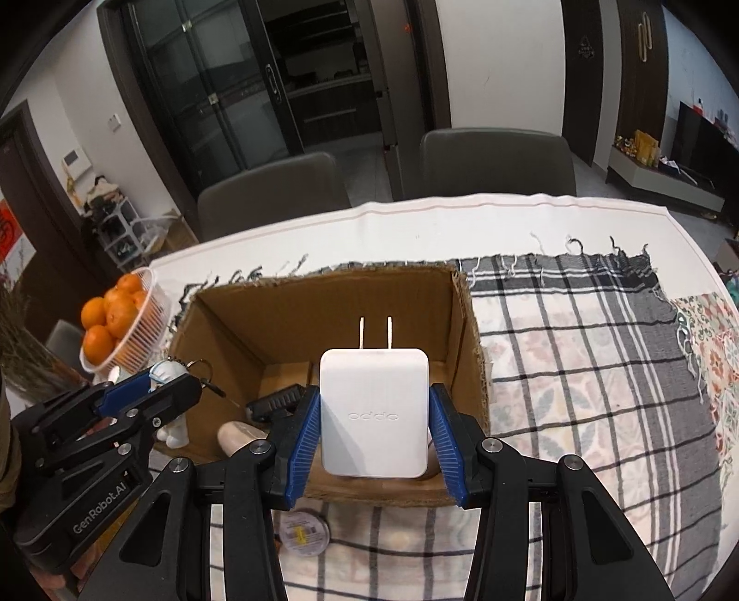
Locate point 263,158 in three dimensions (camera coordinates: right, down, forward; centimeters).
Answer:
(-59.7, -86.1, 127.4)

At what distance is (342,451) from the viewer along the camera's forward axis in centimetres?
10.9

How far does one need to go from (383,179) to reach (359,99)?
1.33 metres

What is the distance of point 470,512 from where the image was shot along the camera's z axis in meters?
0.21

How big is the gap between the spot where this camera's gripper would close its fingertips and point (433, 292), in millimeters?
107

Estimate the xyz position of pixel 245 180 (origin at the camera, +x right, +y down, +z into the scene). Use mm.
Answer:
(-284, -304, 528)

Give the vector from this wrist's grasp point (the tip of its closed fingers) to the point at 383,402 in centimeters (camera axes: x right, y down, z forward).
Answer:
(0.3, -0.3, -1.9)

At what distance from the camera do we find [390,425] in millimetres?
109

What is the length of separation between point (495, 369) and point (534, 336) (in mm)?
69

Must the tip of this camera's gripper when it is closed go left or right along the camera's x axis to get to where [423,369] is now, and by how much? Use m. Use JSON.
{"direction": "right", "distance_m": 0.019}

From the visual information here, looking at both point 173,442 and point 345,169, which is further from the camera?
point 345,169

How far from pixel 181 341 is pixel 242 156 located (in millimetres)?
1483

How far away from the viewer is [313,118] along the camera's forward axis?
2557 mm

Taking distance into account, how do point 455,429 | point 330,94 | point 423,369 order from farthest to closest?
point 330,94, point 423,369, point 455,429

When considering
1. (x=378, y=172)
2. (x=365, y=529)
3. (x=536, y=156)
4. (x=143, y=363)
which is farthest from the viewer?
(x=378, y=172)

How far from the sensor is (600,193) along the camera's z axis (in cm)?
160.7

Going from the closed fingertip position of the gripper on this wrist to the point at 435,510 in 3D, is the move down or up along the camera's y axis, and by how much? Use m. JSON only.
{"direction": "down", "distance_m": 0.143}

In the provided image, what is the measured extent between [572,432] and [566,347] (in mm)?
106

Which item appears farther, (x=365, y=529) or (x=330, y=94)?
(x=330, y=94)

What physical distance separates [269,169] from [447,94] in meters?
0.93

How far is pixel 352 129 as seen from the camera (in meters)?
2.69

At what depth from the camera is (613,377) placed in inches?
9.77

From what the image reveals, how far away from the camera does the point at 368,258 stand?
1.432 ft

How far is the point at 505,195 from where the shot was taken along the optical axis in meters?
0.48

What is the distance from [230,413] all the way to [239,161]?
1.51 metres

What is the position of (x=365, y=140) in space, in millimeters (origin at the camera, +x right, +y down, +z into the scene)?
(-94, -1972, 2722)

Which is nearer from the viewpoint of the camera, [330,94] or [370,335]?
[370,335]
